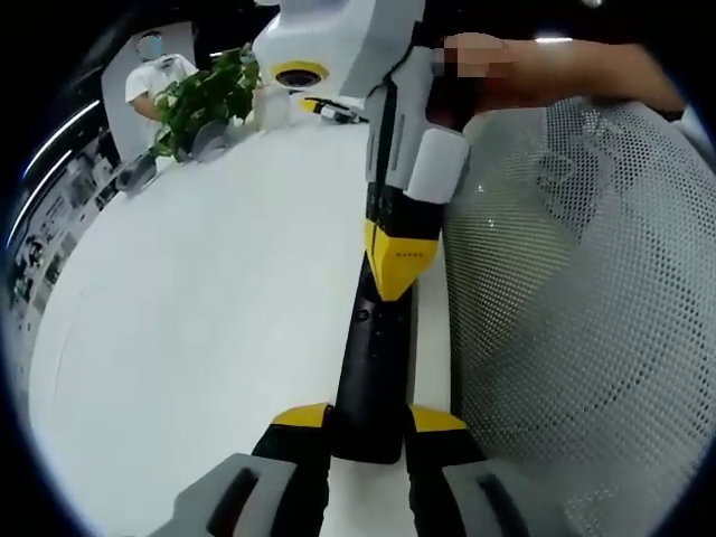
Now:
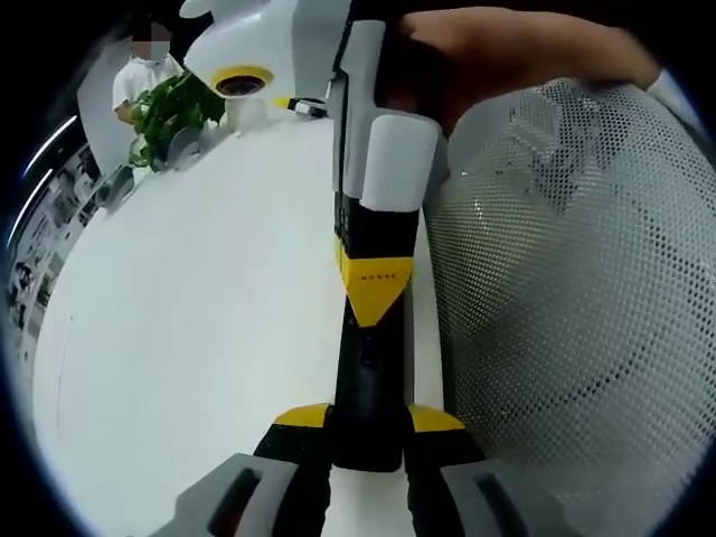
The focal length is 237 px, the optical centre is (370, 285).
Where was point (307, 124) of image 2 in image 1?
[331, 128]
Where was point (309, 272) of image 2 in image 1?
[326, 269]
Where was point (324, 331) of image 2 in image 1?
[337, 326]
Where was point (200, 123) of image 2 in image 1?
[226, 119]
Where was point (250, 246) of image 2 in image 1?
[269, 240]
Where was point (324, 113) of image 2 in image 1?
[349, 119]
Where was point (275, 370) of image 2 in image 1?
[285, 360]
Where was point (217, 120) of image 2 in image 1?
[243, 117]
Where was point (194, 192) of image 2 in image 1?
[216, 185]
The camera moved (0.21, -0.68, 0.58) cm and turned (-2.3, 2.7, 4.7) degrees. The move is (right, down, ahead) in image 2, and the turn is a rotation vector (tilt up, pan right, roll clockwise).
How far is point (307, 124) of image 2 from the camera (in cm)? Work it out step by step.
Same point in image 1: (331, 128)
Lens distortion: too large to triangulate
Depth ~ 37.7 cm
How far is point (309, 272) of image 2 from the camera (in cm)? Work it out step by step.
Same point in image 1: (326, 269)
Lens distortion: small
Without the rotation = (326, 269) rotated by (2.3, -2.7, -4.7) degrees = (313, 263)
Disparity in y = 263 - 272 = -9 px, too small to triangulate
Depth ~ 17.7 cm
